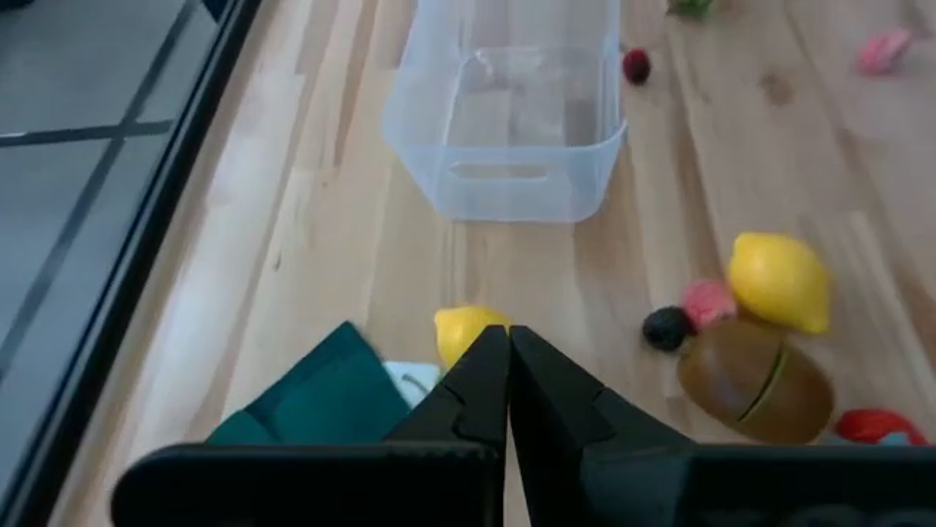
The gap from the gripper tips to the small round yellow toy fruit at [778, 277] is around 8 inches.
